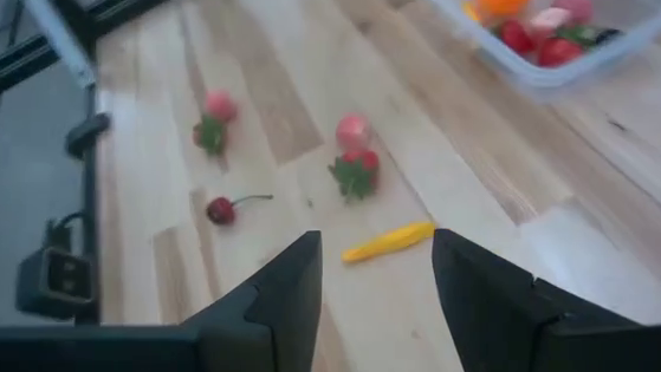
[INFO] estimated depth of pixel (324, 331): 0.260 metres
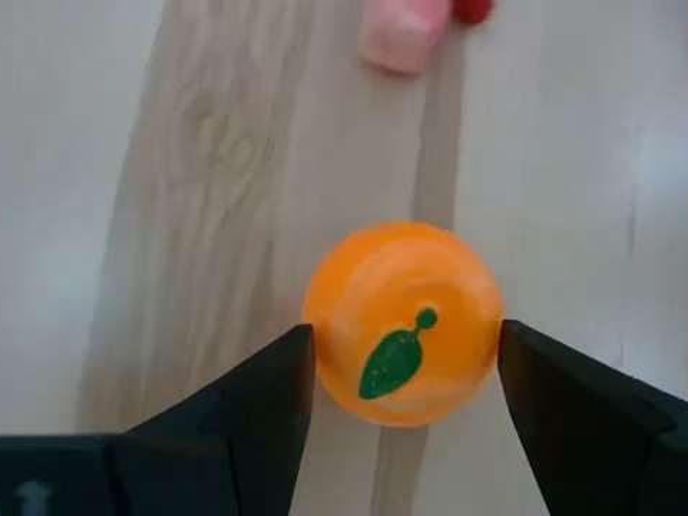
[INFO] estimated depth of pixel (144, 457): 0.041 metres
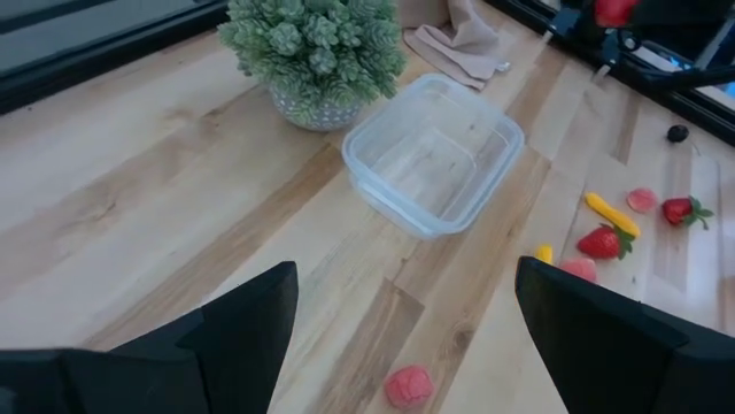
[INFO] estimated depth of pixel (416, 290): 0.303 metres
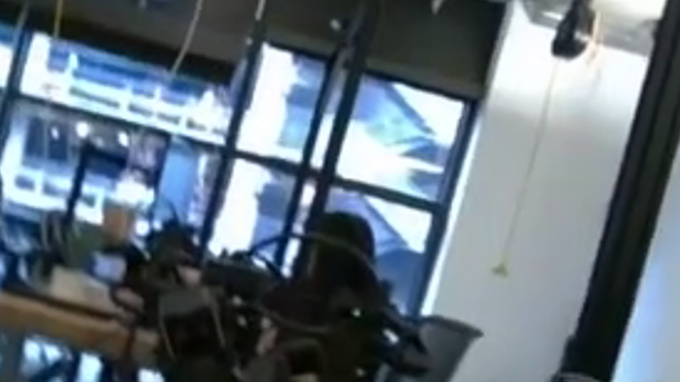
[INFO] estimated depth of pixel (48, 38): 4.484 metres
